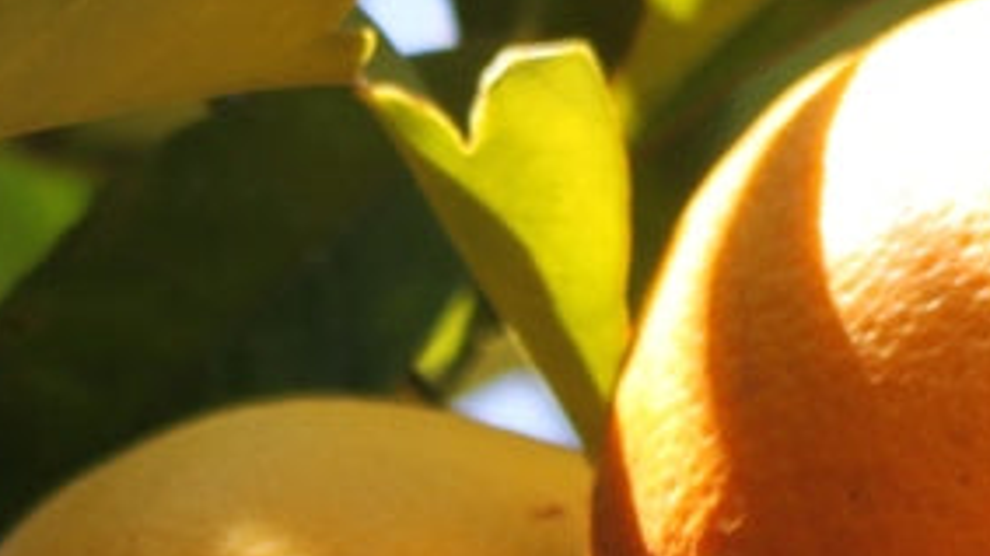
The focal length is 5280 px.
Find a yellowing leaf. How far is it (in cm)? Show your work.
Pixel: (533, 208)
Opposite edges: (488, 71), (599, 431)
Apparent size = sqrt((599 - 488)^2 + (431 - 71)^2) = 377 px
Actual size ≈ 2.8 cm
Distance = focal length * actual size / apparent size = 5280 * 2.8 / 377 = 39.2 cm
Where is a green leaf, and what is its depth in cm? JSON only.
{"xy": [155, 344], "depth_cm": 45.6}
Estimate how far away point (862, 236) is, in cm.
35.7
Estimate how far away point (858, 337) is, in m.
0.35
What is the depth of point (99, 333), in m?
0.45
